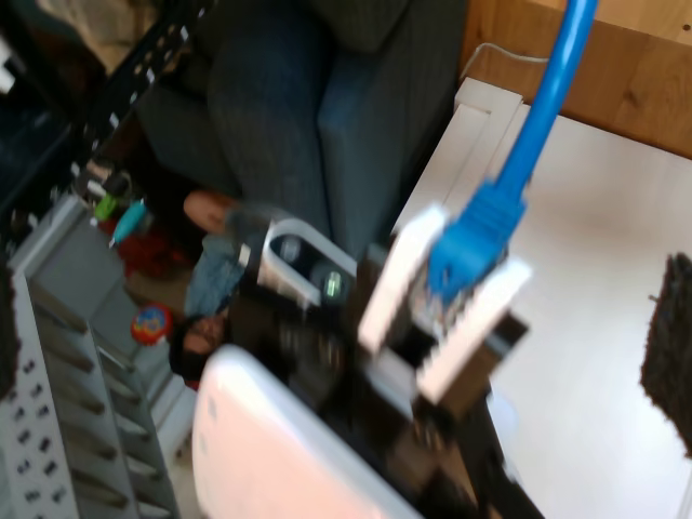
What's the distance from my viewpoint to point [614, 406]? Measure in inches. About 63.9 in.
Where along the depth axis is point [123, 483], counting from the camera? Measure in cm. About 339.1 cm.
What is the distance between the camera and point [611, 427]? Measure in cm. About 160.2 cm.
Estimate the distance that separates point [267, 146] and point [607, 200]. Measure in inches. About 45.0 in.
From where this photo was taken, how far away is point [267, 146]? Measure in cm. About 112.1 cm.
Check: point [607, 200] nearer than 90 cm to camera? No.
